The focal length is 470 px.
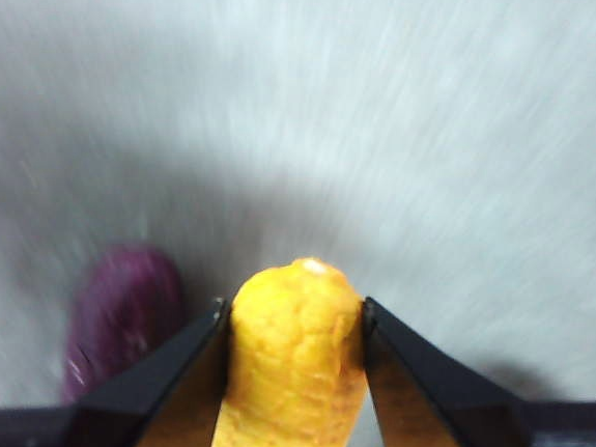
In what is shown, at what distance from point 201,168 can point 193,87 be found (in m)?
0.037

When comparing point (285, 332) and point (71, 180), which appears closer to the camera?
point (285, 332)

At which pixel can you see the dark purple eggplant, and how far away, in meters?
(121, 318), 0.178 meters

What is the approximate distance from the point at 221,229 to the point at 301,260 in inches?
3.43

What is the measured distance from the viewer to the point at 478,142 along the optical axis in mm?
197

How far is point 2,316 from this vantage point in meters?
0.218

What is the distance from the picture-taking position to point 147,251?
194 mm

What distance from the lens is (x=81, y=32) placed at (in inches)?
8.51

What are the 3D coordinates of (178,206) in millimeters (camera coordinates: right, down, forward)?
(-54, -7, 211)

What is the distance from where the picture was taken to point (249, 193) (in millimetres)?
208

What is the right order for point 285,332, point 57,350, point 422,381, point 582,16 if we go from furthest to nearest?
point 57,350 → point 582,16 → point 285,332 → point 422,381

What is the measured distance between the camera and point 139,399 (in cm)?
8.1

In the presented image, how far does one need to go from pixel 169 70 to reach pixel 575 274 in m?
0.194

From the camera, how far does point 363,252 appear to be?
20.2 cm

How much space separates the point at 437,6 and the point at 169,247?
156 mm

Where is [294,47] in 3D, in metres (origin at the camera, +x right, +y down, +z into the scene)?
(-0.001, -0.077, 0.206)

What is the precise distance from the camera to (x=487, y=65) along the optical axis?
0.197 m

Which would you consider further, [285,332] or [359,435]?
[359,435]
